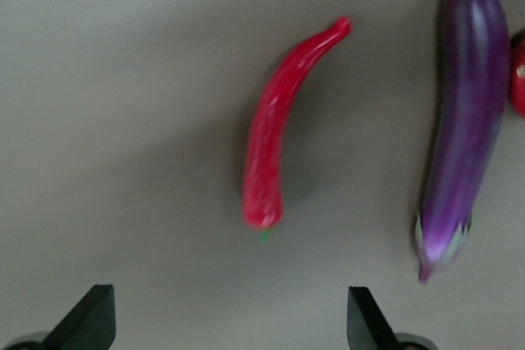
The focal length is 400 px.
Prompt: Which is the closer one to the gripper tips, the purple eggplant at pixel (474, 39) or the red chili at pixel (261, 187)?
Response: The red chili

